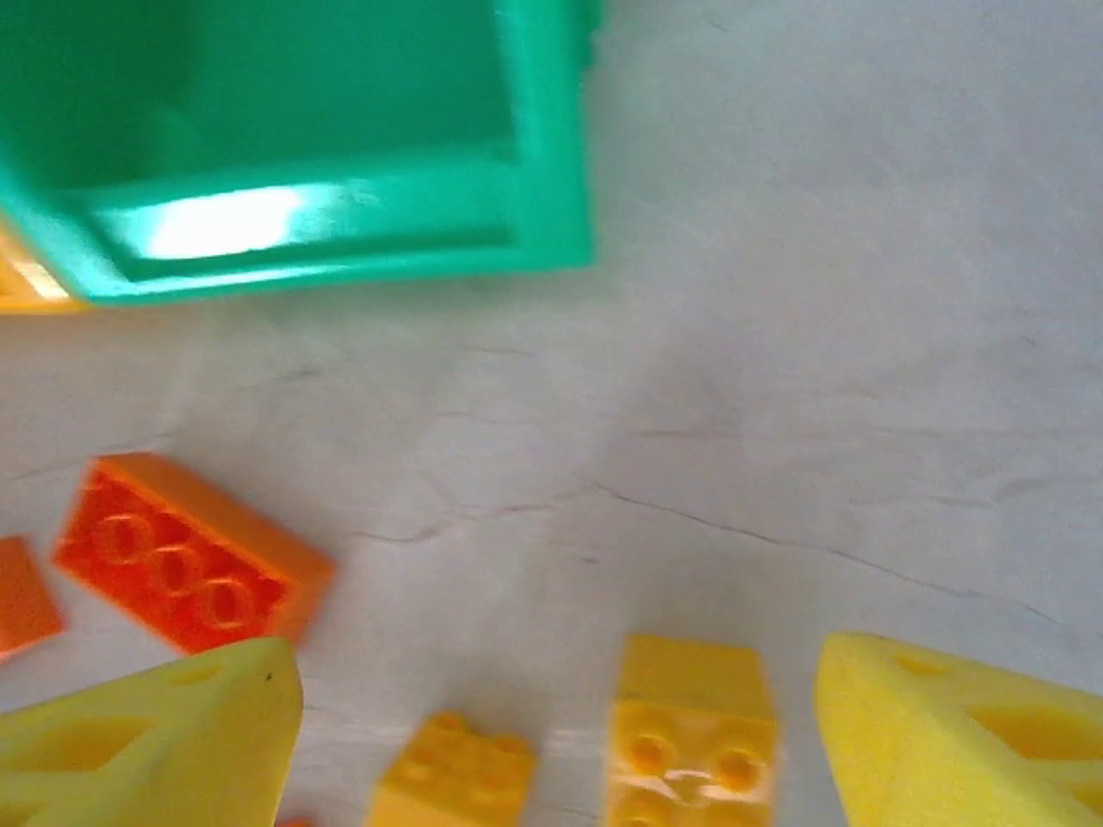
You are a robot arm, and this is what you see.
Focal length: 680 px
1. Distance, the green bin at (x=200, y=147) to the orange brick at (x=185, y=559) (centimeters)? Digits only.
10.8
2. Find the depth of the orange brick at (x=185, y=559). Give it in centimeters. Digits only.
16.9
3. What is the longest dimension of the orange brick at (x=185, y=559) (centimeters)? Digits only.
6.6
